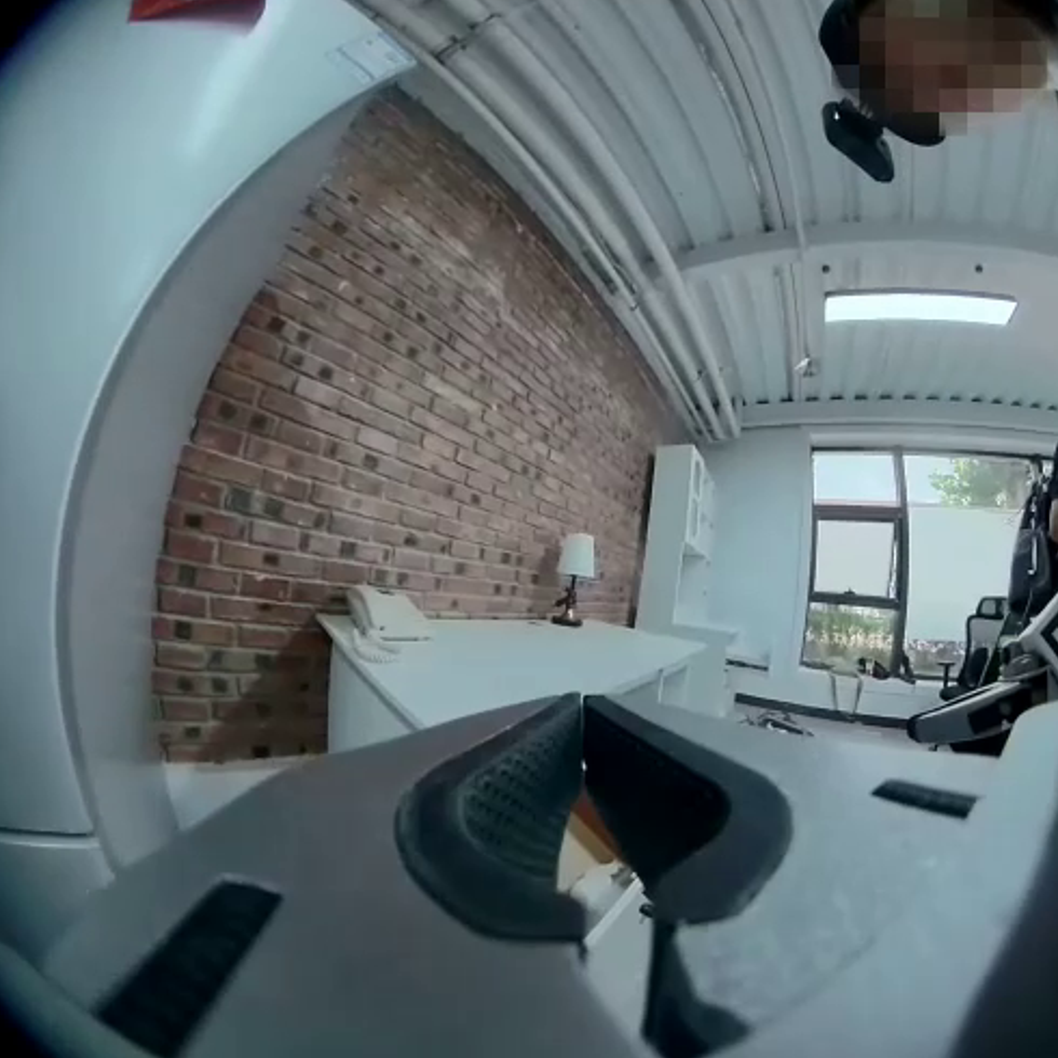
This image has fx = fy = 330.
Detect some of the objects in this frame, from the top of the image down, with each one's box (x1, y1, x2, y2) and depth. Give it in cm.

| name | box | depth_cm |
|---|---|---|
| white cabinet | [637, 445, 738, 715] | 189.6 |
| table lamp | [553, 533, 596, 626] | 129.7 |
| white cabinet | [320, 618, 723, 754] | 58.0 |

